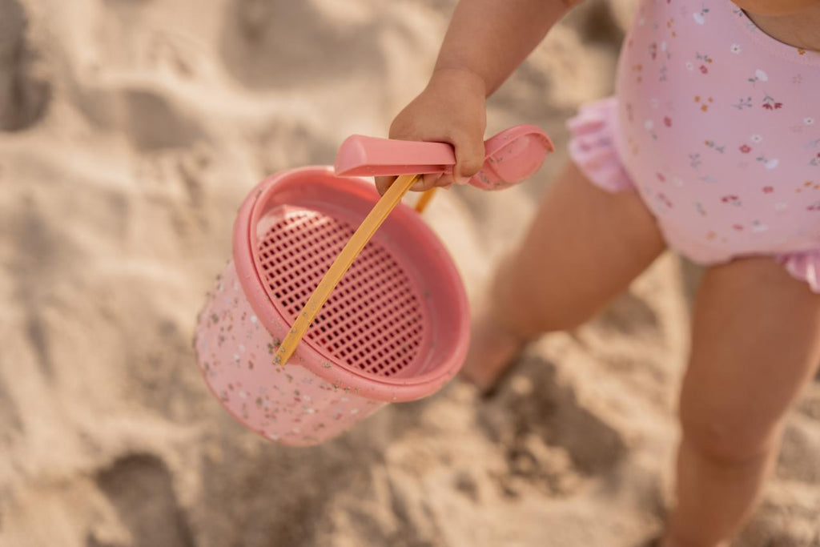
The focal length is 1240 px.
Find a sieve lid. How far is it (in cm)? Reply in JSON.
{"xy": [309, 345], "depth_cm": 73.6}
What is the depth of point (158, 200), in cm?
107.0
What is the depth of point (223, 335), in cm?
80.5
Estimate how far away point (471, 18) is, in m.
0.788
